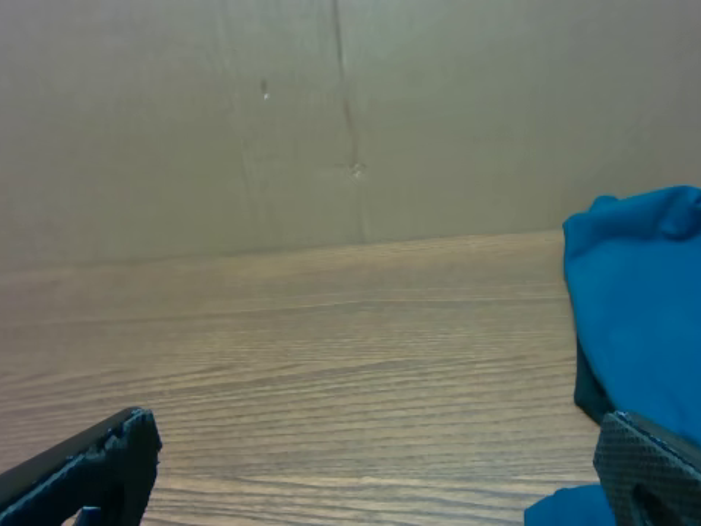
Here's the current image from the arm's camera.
(1) Which sits further from the lens, the spot at pixel (392, 465) or the spot at pixel (451, 310)? Tell me briefly.
Solution: It would be the spot at pixel (451, 310).
(2) Which sits further from the lens, the spot at pixel (525, 88) or the spot at pixel (676, 385)? Tell me briefly.
Solution: It would be the spot at pixel (525, 88).
(3) Which sits further from the lens, the spot at pixel (450, 116) or the spot at pixel (123, 446)? Tell me briefly.
Solution: It would be the spot at pixel (450, 116).
(4) At what distance from the camera does the spot at pixel (292, 114) appear? Tell me briefly.
Solution: It's roughly 594 mm from the lens.
(5) If you measured straight from the spot at pixel (525, 88) to the spot at pixel (123, 446) with a ruler, what would you get? Tell me briefly.
Solution: That's roughly 566 mm.
(6) If you stretched a string from the spot at pixel (450, 116) straight to the spot at pixel (676, 385), how long would it be? Tell me briefly.
Solution: 379 mm or so.
